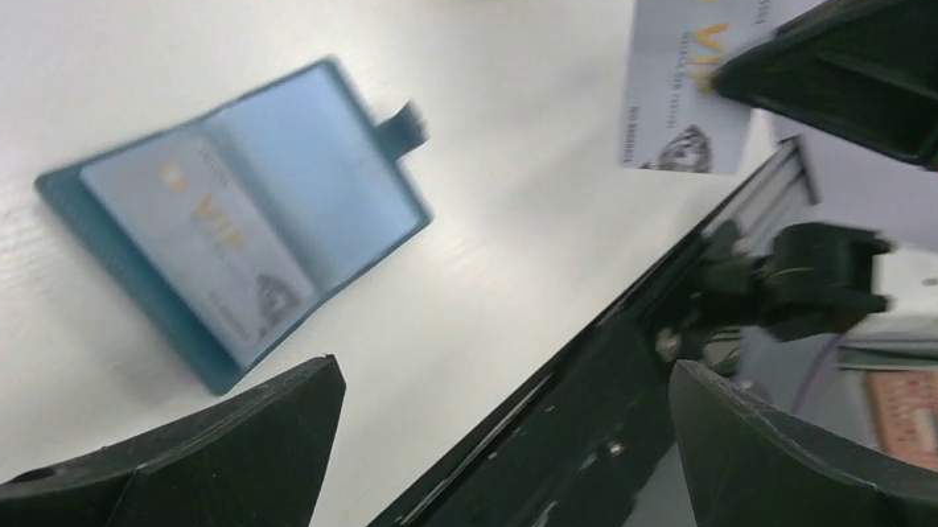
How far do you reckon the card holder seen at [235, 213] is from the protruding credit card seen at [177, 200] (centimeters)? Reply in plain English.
distance from the card holder seen at [235, 213] to the protruding credit card seen at [177, 200] is roughly 2.6 cm
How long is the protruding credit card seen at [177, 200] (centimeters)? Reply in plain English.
The real-world length of the protruding credit card seen at [177, 200] comes to approximately 9.6 cm.
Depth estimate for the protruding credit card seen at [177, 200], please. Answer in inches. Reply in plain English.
In camera coordinates, the protruding credit card seen at [177, 200] has a depth of 9.3 in.
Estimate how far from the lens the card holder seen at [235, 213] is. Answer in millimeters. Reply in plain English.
Relative to the camera, the card holder seen at [235, 213] sits at a depth of 259 mm.
